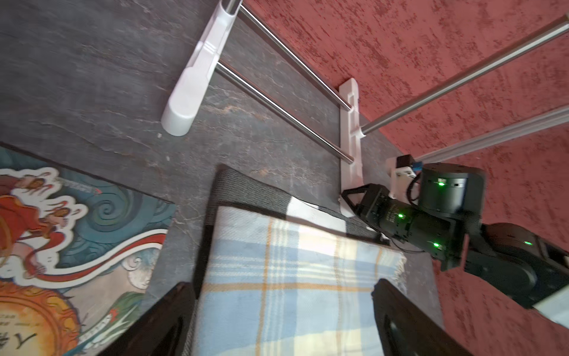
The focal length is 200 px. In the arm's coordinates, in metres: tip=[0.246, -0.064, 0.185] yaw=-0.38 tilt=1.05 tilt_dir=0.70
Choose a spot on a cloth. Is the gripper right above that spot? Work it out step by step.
Cloth: at (291, 279)
Where the gripper would land: (182, 276)
Error right in the image ≈ 0.135 m
Error up in the image ≈ -0.007 m
Image right, in the arm's axes = (cos(yaw), sin(yaw)) = (cos(-0.38), sin(-0.38)) = (0.929, -0.371)
Image up, in the arm's axes = (-sin(yaw), cos(yaw)) = (0.371, 0.929)
Move = error right * image right + error up * image up = 0.135 * (0.929, -0.371) + (-0.007) * (0.371, 0.929) = (0.123, -0.057) m
Goal = tip + move = (0.246, -0.064) + (0.123, -0.057) = (0.369, -0.121) m
Length of the move = sqrt(0.123^2 + (-0.057)^2) = 0.136 m
Lined up (within 0.02 m)? 0.136 >= 0.02, so no
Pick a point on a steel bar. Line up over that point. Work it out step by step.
Steel bar: at (236, 78)
Where the gripper would land: (182, 276)
Error right in the image ≈ 0.032 m
Error up in the image ≈ 0.291 m
Image right, in the arm's axes = (cos(yaw), sin(yaw)) = (cos(-0.38), sin(-0.38)) = (0.929, -0.371)
Image up, in the arm's axes = (-sin(yaw), cos(yaw)) = (0.371, 0.929)
Move = error right * image right + error up * image up = 0.032 * (0.929, -0.371) + 0.291 * (0.371, 0.929) = (0.138, 0.258) m
Goal = tip + move = (0.246, -0.064) + (0.138, 0.258) = (0.384, 0.194) m
Length of the move = sqrt(0.138^2 + 0.258^2) = 0.293 m
Lined up already (within 0.02 m)? 0.293 >= 0.02, so no
